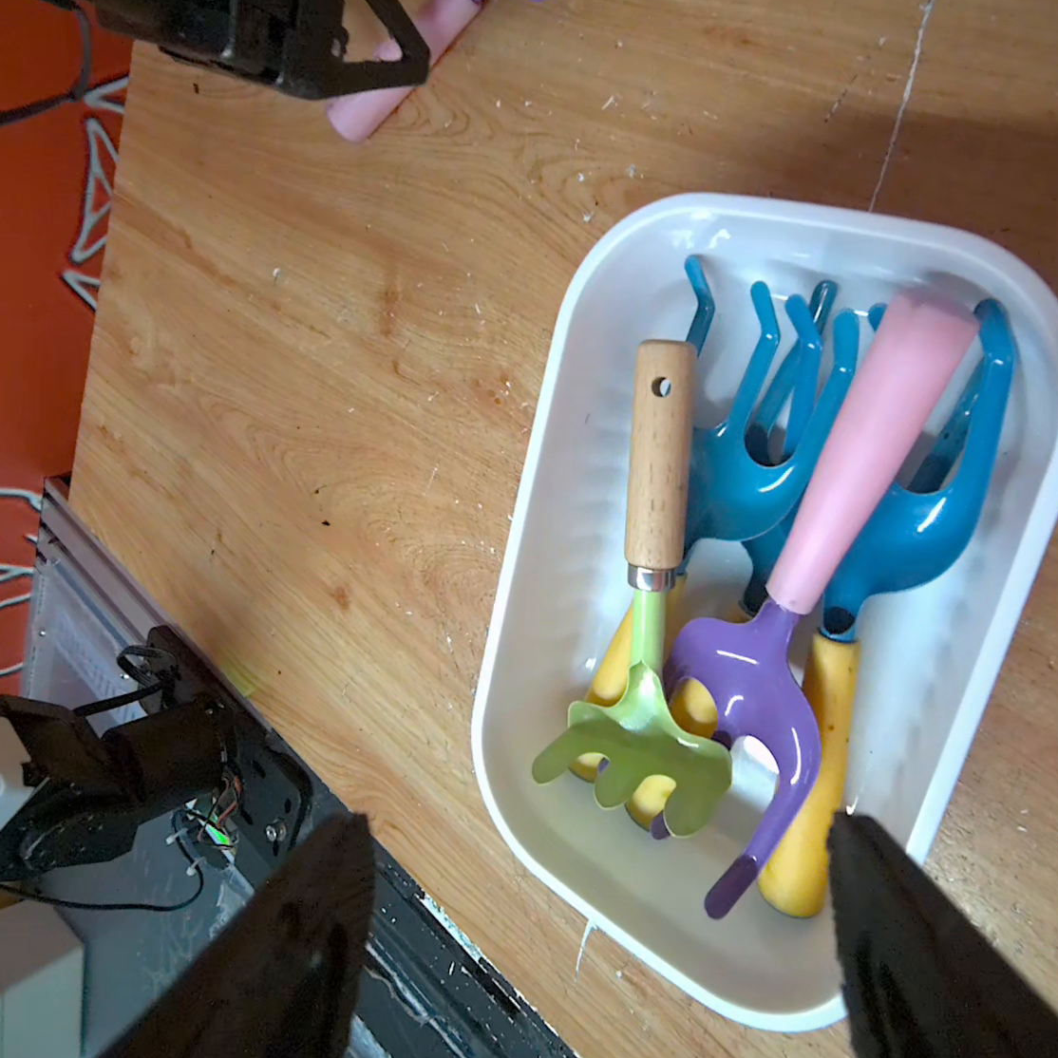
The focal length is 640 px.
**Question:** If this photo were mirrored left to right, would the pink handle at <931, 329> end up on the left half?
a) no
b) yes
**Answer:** b

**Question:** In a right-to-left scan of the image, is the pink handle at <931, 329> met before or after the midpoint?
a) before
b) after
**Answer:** a

